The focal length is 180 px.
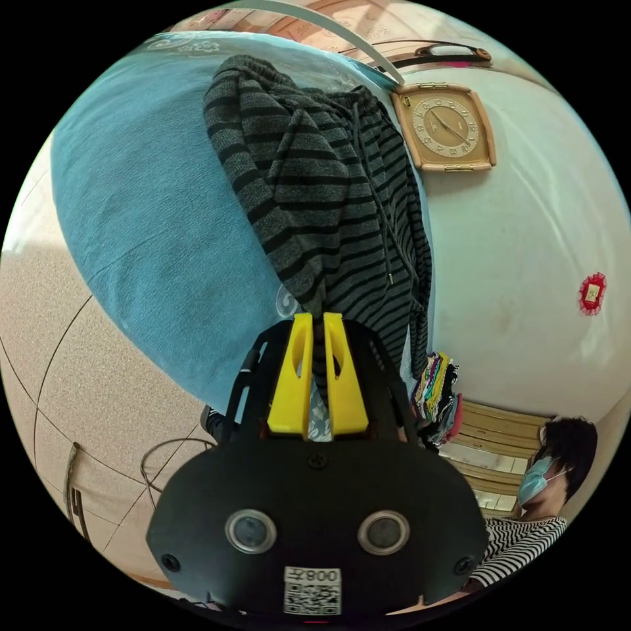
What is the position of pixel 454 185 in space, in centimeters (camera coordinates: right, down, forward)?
(91.9, -91.8, 83.8)

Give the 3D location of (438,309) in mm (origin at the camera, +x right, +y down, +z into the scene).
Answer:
(1194, -120, 1617)

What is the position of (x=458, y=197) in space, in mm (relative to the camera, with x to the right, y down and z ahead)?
(963, -854, 879)

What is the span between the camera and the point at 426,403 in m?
1.48

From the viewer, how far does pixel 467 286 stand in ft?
4.19

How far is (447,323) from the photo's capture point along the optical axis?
1657mm

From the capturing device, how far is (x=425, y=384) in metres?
1.62

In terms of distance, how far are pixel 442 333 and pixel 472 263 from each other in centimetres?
89.2

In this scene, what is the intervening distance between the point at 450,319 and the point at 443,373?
54.2 centimetres

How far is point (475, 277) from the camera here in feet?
3.87

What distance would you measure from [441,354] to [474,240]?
47.09 inches

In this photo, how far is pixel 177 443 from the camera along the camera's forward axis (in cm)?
97.9

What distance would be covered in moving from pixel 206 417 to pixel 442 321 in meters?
2.27

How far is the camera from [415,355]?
1.15 meters

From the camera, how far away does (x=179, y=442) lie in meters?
0.99

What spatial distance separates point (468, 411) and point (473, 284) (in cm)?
220.8

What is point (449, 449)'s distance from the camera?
1.97 metres
